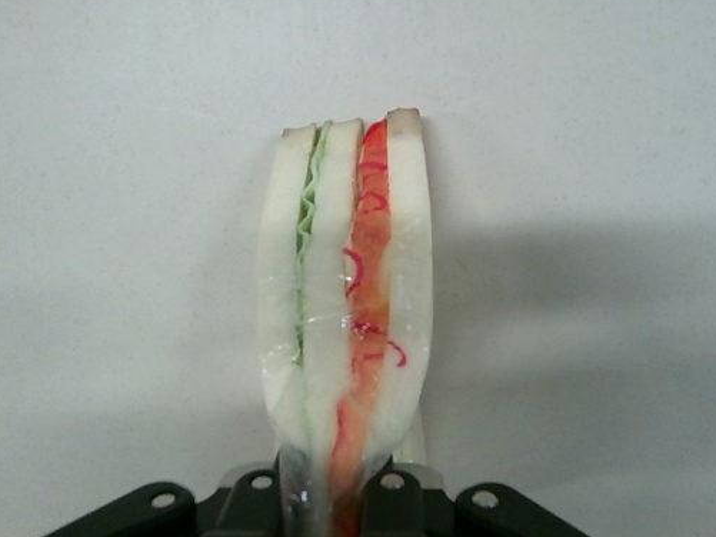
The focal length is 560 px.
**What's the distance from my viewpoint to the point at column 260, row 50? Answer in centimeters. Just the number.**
19.2

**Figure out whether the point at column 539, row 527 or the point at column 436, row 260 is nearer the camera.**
point at column 539, row 527

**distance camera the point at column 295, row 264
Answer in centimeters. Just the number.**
14.3

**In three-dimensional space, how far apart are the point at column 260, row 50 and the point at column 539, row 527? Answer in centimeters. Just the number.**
16.7

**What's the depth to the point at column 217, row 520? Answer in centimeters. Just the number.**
10.8

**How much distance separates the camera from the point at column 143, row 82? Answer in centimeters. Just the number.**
19.6

